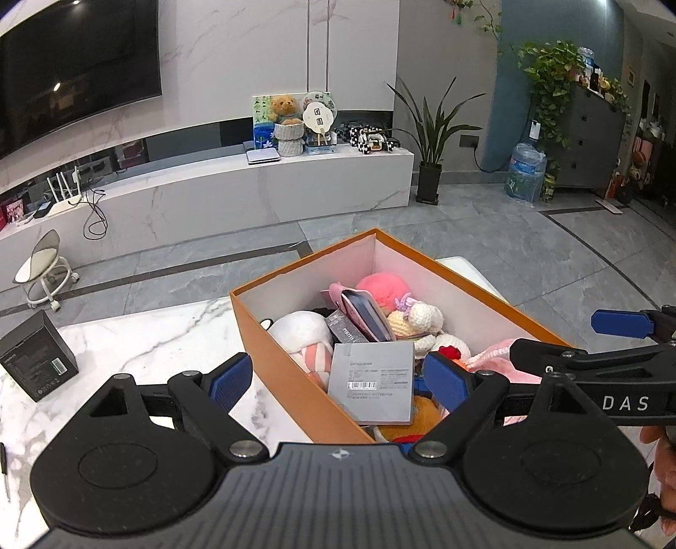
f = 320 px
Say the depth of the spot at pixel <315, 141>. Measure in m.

It's about 1.421 m away.

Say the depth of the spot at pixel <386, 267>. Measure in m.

It's about 0.426 m away.

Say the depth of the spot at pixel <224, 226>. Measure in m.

It's about 1.398 m away.

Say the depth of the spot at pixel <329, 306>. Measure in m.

It's about 0.411 m away.

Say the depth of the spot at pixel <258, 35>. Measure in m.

It's about 1.115 m away.

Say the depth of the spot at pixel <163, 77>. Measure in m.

It's about 1.078 m away.

